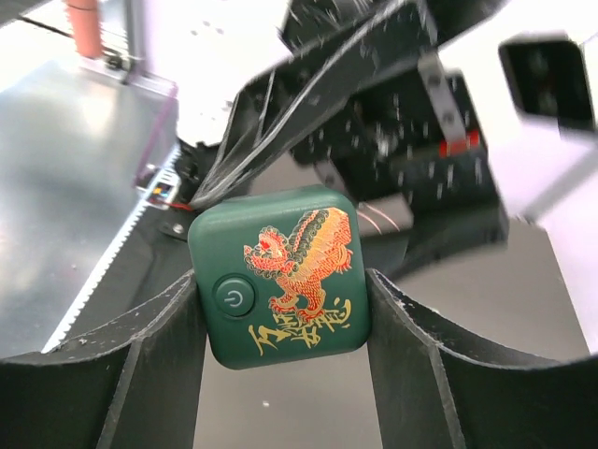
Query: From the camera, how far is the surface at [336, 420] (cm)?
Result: The depth is 49.4 centimetres.
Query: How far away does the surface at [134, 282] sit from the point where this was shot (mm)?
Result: 531 millimetres or so.
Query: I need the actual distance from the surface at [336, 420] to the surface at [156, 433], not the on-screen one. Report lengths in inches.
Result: 18.5 inches or so.
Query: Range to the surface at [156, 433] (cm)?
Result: Its depth is about 8.5 centimetres.
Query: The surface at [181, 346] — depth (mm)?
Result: I'd say 102 millimetres.
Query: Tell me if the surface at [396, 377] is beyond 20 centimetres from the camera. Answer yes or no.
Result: No.
